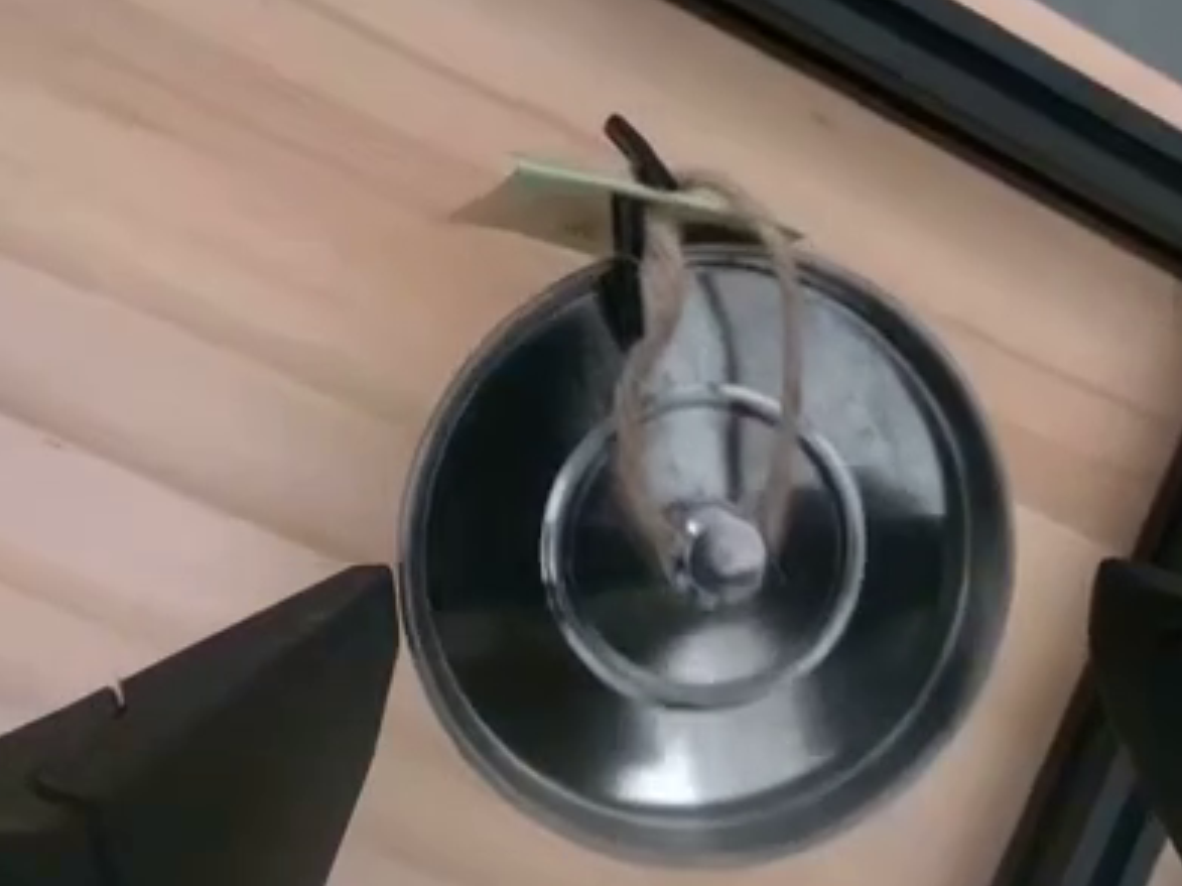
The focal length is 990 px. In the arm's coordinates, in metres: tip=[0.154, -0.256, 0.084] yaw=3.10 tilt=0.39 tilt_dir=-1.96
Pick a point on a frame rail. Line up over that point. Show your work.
Frame rail: pixel (1180, 536)
Where the gripper would land: (734, 590)
Error right in the image ≈ 0.120 m
Error up in the image ≈ -0.003 m
Image right, in the arm's axes = (cos(yaw), sin(yaw)) = (cos(3.10), sin(3.10)) = (-0.999, 0.042)
Image up, in the arm's axes = (-sin(yaw), cos(yaw)) = (-0.042, -0.999)
Move = error right * image right + error up * image up = 0.120 * (-0.999, 0.042) + (-0.003) * (-0.042, -0.999) = (-0.120, 0.008) m
Goal = tip + move = (0.154, -0.256) + (-0.120, 0.008) = (0.034, -0.248) m
Length of the move = sqrt((-0.120)^2 + 0.008^2) = 0.120 m
Lined up already (within 0.02 m)? 0.120 >= 0.02, so no
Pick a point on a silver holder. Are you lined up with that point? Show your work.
Silver holder: pixel (708, 557)
Where the gripper would land: (734, 590)
Error right in the image ≈ -0.003 m
Error up in the image ≈ 0.004 m
Image right, in the arm's axes = (cos(yaw), sin(yaw)) = (cos(3.10), sin(3.10)) = (-0.999, 0.042)
Image up, in the arm's axes = (-sin(yaw), cos(yaw)) = (-0.042, -0.999)
Move = error right * image right + error up * image up = -0.003 * (-0.999, 0.042) + 0.004 * (-0.042, -0.999) = (0.003, -0.004) m
Goal = tip + move = (0.154, -0.256) + (0.003, -0.004) = (0.157, -0.260) m
Length of the move = sqrt(0.003^2 + (-0.004)^2) = 0.005 m
Lined up (within 0.02 m)? 0.005 < 0.02, so yes
